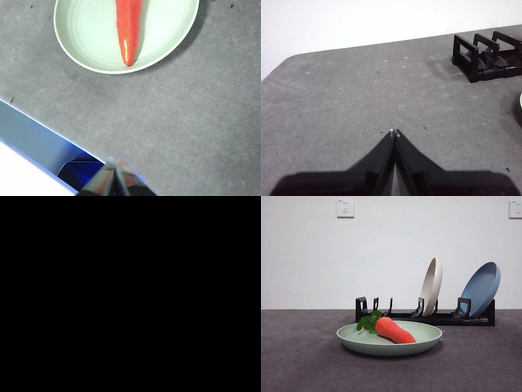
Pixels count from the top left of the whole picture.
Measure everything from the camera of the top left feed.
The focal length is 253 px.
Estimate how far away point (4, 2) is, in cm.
43.2
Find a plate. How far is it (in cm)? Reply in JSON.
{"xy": [89, 33], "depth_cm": 36.9}
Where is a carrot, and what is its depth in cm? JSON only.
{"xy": [128, 16], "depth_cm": 33.8}
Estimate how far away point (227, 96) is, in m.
0.301
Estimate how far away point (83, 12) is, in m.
0.386
